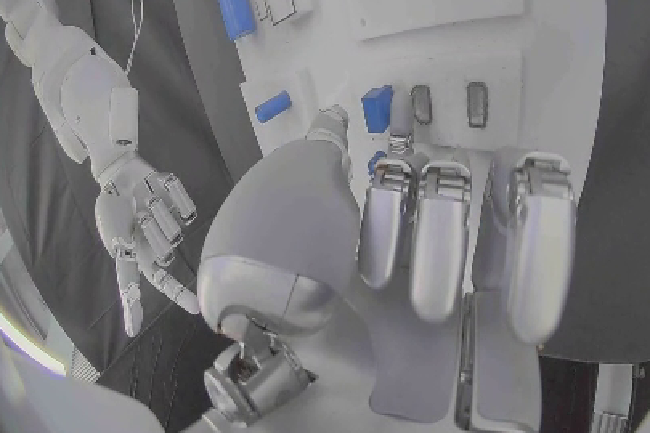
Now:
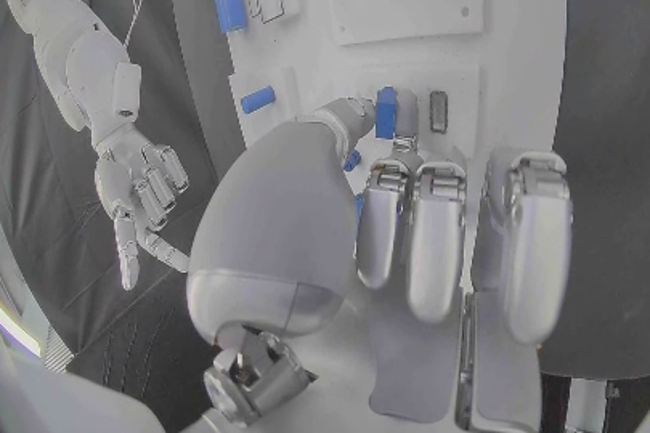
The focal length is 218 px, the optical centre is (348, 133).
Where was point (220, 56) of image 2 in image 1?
[230, 65]
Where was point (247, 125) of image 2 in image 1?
[263, 135]
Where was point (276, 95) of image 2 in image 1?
[293, 100]
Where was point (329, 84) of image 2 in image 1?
[351, 83]
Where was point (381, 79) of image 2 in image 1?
[409, 73]
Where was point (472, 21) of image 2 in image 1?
[512, 2]
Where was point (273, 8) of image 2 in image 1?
[283, 8]
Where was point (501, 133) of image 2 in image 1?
[544, 124]
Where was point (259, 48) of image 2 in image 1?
[270, 53]
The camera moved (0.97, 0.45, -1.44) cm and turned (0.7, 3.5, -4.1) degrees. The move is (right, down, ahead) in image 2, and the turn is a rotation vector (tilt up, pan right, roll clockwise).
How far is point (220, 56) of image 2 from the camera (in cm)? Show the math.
Match in image 1: (230, 65)
Lens distortion: too large to triangulate
Depth ~ 33.1 cm
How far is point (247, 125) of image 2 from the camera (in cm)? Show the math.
Match in image 1: (263, 135)
Lens distortion: small
Corrected for the turn = (263, 135) rotated by (-0.7, -3.5, 4.1) degrees = (247, 131)
Disparity in y = 131 - 125 = 6 px, too small to triangulate
Depth ~ 29.6 cm
